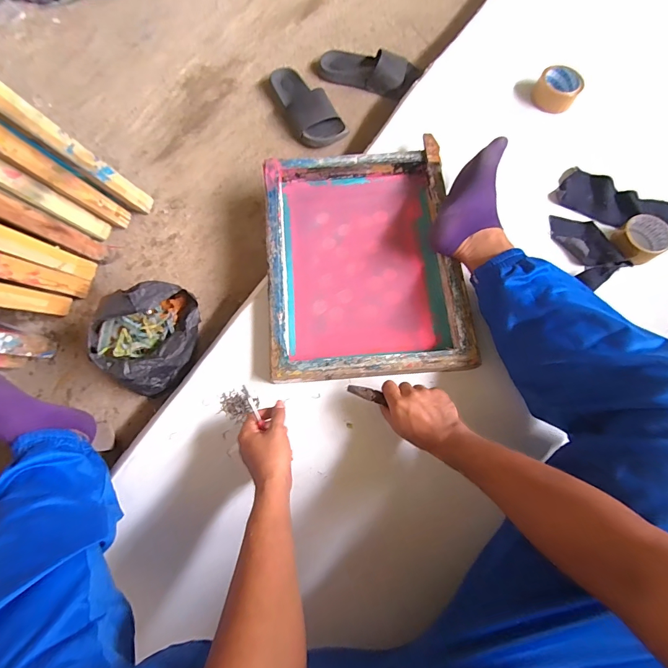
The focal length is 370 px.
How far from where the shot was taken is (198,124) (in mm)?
907

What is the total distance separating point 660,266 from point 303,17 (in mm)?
1094

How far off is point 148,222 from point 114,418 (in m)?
0.43

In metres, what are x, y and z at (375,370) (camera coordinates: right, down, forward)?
(0.070, 0.062, 0.618)

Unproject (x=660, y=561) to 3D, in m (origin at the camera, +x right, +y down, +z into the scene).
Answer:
(0.257, 0.179, 0.290)

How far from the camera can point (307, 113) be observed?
87.3cm

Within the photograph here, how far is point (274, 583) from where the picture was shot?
0.38 m

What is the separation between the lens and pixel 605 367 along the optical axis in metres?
0.47

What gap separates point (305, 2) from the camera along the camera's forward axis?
1040 mm

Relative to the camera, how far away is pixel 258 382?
0.65m

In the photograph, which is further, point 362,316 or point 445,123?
point 445,123

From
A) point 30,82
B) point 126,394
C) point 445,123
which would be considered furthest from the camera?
point 30,82

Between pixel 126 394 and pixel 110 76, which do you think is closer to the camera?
pixel 126 394

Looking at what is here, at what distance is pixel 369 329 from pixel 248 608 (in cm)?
44.2

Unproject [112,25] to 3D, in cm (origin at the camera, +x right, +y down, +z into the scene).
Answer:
(-61.2, -85.4, 101.9)

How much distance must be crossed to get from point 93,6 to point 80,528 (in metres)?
1.34

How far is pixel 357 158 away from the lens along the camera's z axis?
74.7 cm

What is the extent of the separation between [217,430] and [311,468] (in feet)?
0.56

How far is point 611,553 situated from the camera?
32.0 cm

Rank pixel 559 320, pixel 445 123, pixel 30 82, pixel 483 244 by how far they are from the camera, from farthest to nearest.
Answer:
pixel 30 82 > pixel 445 123 > pixel 483 244 > pixel 559 320

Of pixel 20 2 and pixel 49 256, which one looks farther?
pixel 20 2

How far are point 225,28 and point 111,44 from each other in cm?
31.0

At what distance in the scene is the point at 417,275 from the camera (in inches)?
27.27
